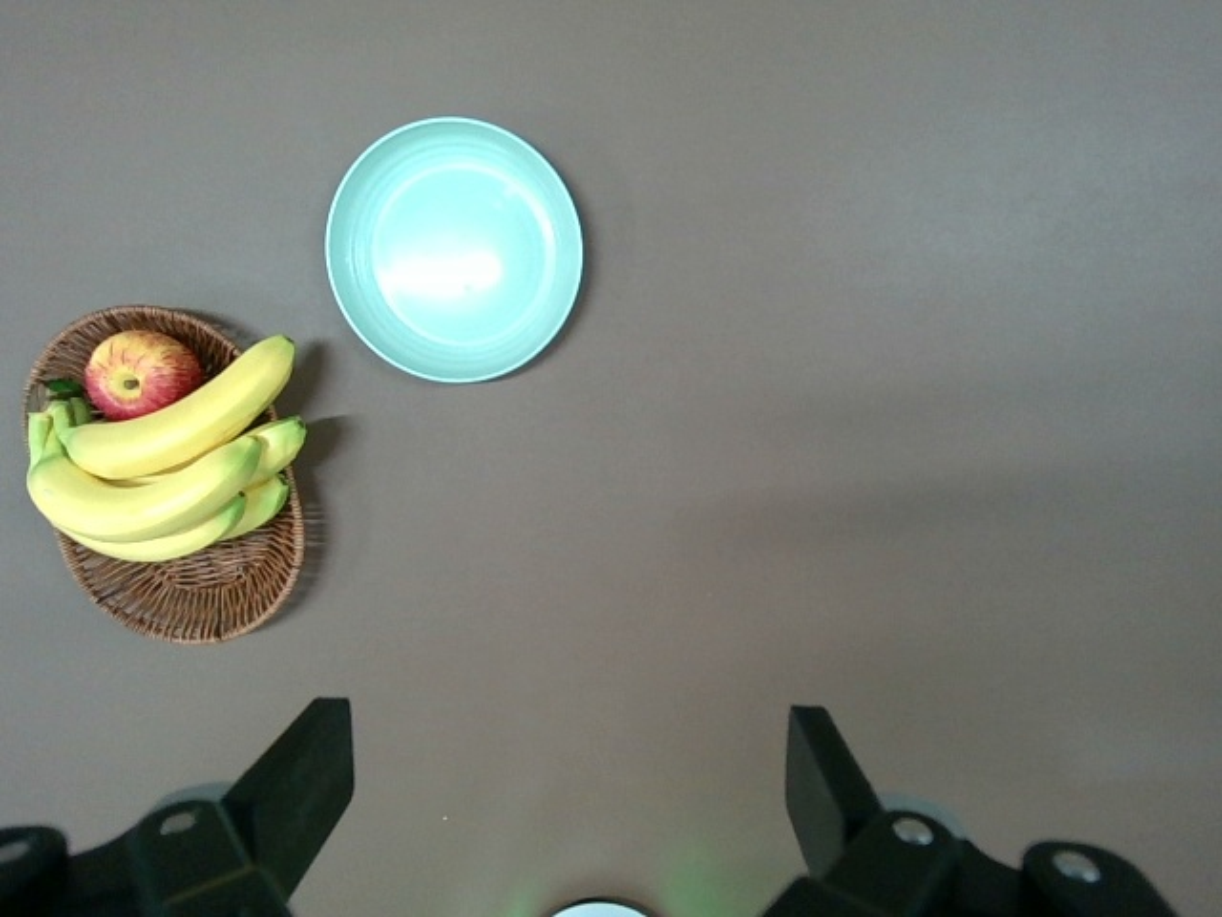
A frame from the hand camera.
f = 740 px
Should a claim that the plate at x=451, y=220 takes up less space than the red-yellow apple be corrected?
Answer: yes
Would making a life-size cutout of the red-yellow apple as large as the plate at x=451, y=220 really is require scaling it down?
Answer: no
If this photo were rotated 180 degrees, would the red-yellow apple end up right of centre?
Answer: yes
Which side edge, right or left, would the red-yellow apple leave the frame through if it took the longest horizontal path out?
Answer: right
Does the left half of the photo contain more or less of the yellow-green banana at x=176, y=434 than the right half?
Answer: more
